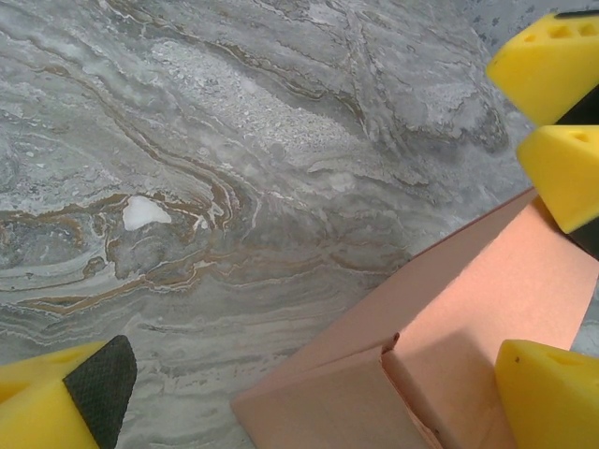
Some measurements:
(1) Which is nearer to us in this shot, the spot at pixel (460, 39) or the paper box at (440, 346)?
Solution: The paper box at (440, 346)
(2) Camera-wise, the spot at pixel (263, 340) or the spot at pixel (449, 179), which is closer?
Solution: The spot at pixel (263, 340)
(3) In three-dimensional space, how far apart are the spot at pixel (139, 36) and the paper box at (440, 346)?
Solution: 0.244m
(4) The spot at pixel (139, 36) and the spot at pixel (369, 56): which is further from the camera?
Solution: The spot at pixel (369, 56)
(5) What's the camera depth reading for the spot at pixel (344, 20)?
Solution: 0.376m
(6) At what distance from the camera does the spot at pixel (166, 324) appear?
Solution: 0.158m
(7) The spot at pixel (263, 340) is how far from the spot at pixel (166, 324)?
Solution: 0.046m
